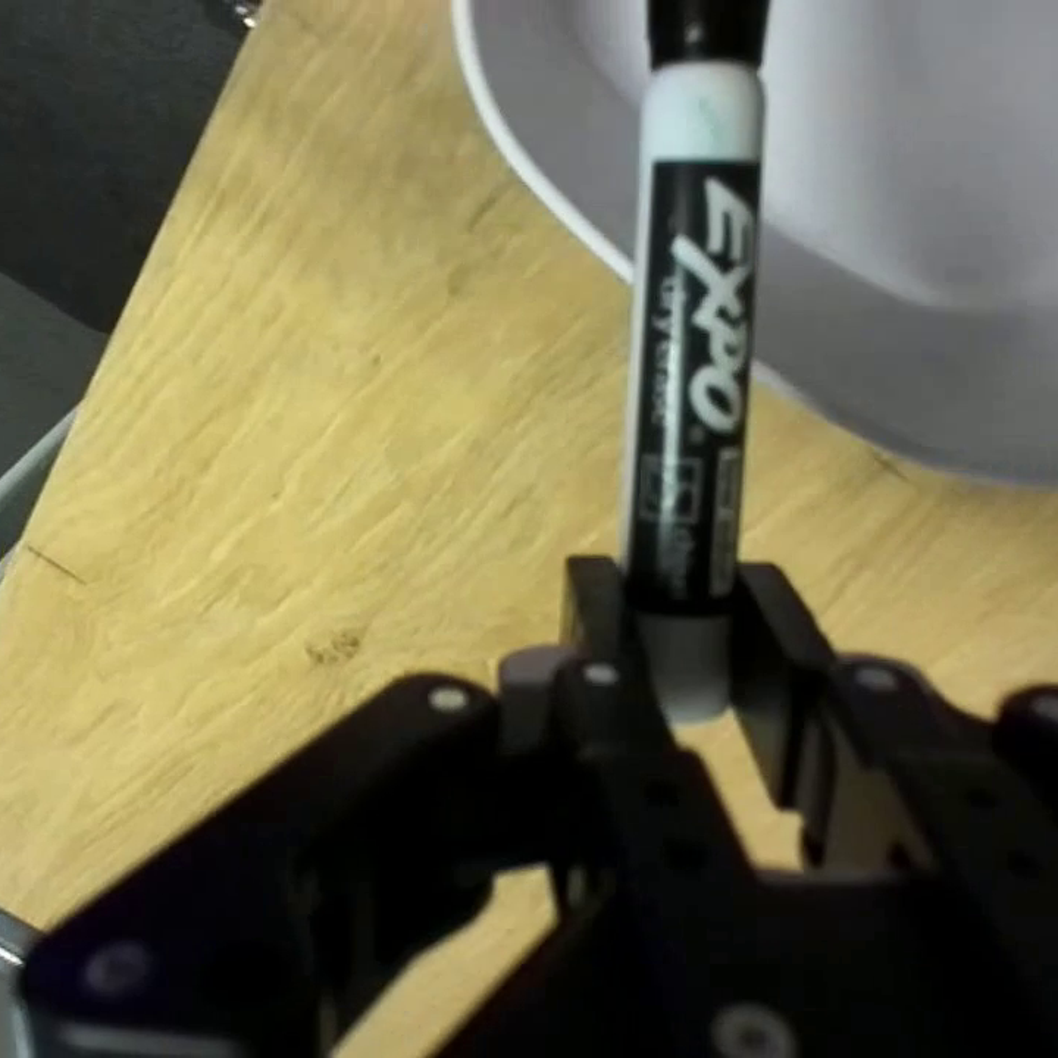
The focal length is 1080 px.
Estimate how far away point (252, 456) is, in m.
0.35
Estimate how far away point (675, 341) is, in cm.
15.3
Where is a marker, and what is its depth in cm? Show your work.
Location: (703, 108)
Edge pixels: (631, 356), (749, 363)
Size in pixels = sqrt((749 - 631)**2 + (363 - 356)**2) = 118 px
Real size ~ 1.7 cm
Distance from the camera = focal length * real size / size in pixels = 1080 * 1.7 / 118 = 15.6 cm
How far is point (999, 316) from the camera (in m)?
0.25
